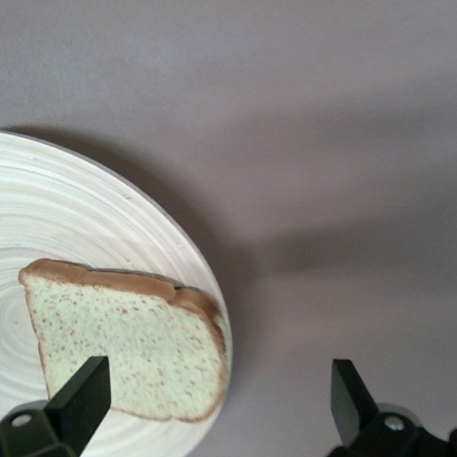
**Question:** Project the fingertip-to-bread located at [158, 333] vector onto the approach axis: how long is it? (Unit: m)
**Answer:** 0.082 meters.

**Question:** Project the fingertip-to-plate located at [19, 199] vector onto the approach axis: how long is it? (Unit: m)
**Answer:** 0.090 meters.

**Question:** Tell me the sideways distance I'd have to cover to line up with the plate. (Unit: m)
**Answer:** 0.138 meters left.

**Question:** Where's the bread relative to the claw, left or right?
**Answer:** Left.

**Question:** How much up-down offset separates the plate from the TCP's approach line in the tool frame? (Unit: m)
**Answer:** 0.070 meters up.

